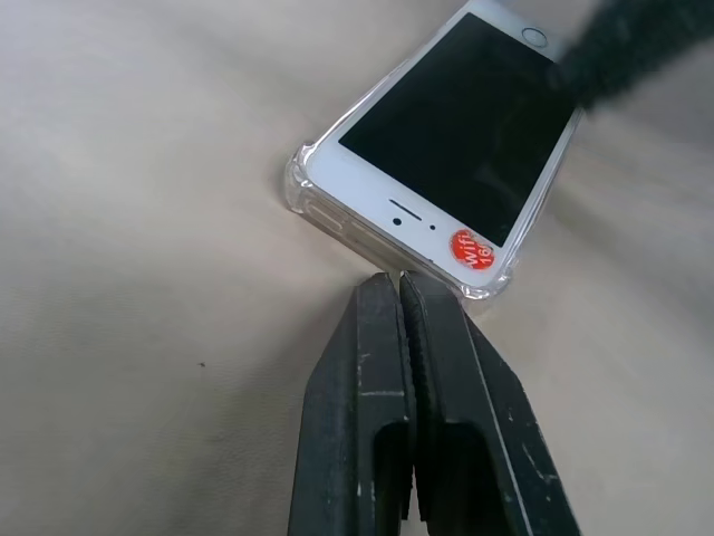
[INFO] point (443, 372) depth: 2.4 inches
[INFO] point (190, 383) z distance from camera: 3.4 inches
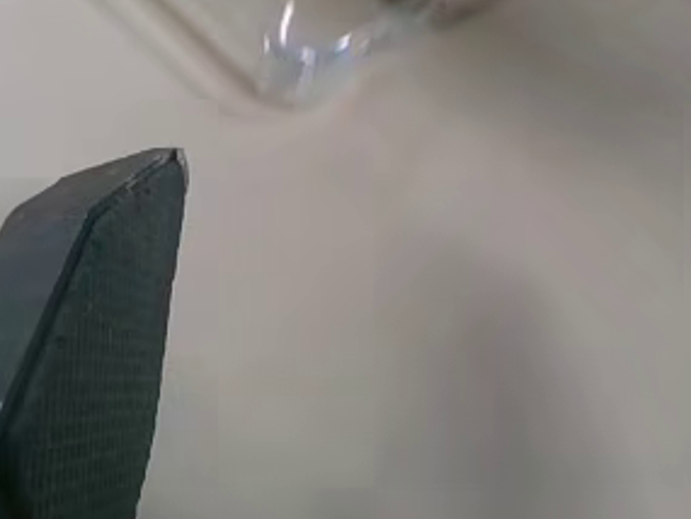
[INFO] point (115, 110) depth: 5.6 inches
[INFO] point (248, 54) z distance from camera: 6.1 inches
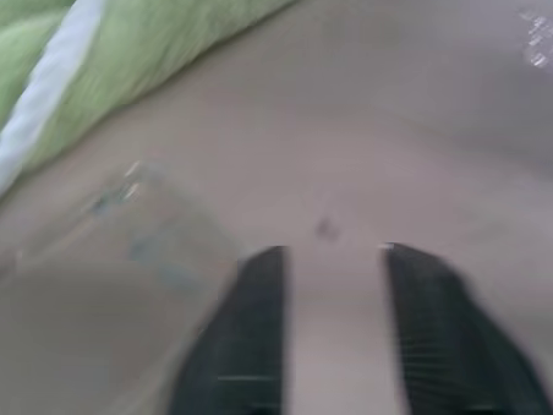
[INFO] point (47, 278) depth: 5.8 inches
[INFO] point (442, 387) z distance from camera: 2.5 inches
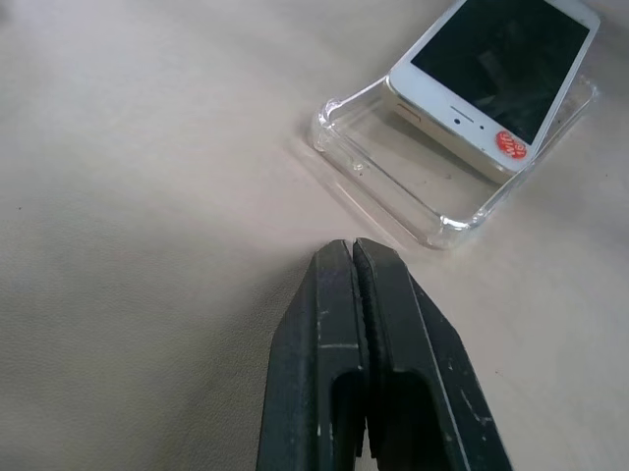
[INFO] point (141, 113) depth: 4.8 inches
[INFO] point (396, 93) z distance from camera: 4.7 inches
